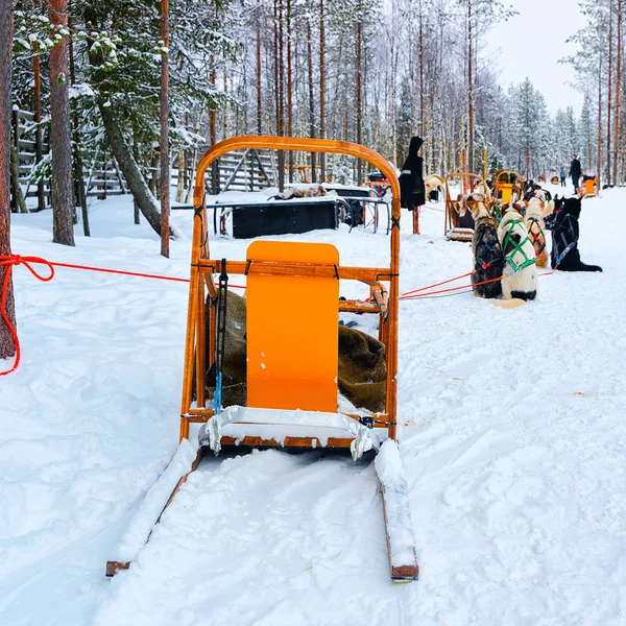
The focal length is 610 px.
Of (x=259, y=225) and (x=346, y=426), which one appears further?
(x=259, y=225)

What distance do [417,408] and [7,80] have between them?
308 centimetres

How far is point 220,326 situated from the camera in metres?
3.16

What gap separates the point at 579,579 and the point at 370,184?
1744cm

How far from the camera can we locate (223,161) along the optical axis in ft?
81.1

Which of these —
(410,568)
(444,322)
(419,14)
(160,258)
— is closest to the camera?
(410,568)

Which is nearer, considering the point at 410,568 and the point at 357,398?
the point at 410,568

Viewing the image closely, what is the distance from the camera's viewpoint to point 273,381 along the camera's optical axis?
114 inches

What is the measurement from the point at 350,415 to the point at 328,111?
3203 cm

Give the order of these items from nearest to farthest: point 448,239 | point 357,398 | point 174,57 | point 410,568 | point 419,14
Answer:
1. point 410,568
2. point 357,398
3. point 174,57
4. point 448,239
5. point 419,14

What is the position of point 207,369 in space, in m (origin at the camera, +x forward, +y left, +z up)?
(3.30, 0.57, -0.31)

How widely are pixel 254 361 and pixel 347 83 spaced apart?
32.7 meters

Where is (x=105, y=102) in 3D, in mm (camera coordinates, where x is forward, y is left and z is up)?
(9164, 3125, 3173)

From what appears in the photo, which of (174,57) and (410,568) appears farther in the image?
(174,57)

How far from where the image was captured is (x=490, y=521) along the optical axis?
89.6 inches

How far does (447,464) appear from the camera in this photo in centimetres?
280

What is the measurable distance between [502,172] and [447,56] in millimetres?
21812

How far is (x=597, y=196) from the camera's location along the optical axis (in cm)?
2552

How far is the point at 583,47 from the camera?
104ft

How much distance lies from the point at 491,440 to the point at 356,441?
0.83 m

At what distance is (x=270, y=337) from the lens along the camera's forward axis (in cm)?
286

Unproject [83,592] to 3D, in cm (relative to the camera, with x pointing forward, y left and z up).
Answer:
(190, 72, -87)

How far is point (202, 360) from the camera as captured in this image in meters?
3.02
